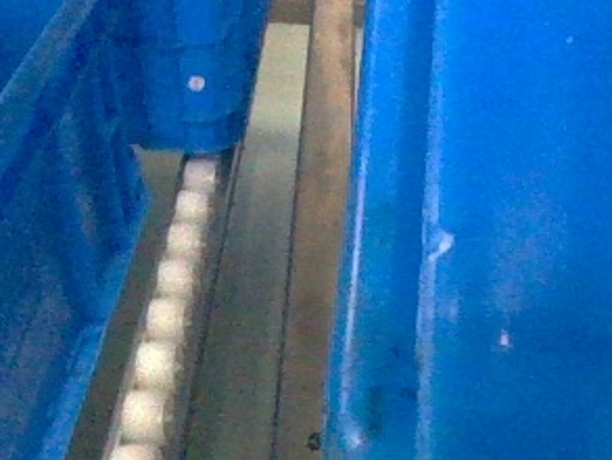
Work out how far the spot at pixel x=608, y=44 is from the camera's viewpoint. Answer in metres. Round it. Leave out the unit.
0.07
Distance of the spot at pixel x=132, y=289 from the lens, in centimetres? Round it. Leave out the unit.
54
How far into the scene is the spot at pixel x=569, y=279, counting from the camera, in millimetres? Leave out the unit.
64
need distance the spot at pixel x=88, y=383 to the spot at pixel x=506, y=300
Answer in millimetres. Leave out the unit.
420
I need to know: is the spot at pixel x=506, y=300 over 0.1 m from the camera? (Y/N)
N
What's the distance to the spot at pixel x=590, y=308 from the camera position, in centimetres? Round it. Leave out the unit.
6
